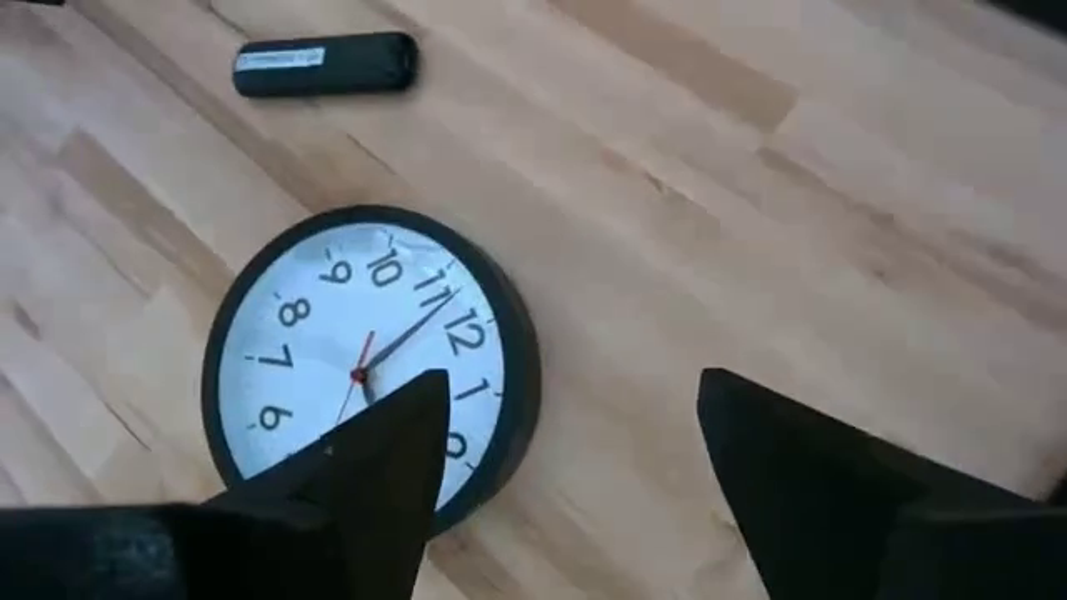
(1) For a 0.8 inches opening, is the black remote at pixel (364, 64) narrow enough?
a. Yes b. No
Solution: b
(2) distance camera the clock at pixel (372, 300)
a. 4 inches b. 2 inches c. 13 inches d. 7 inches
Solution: c
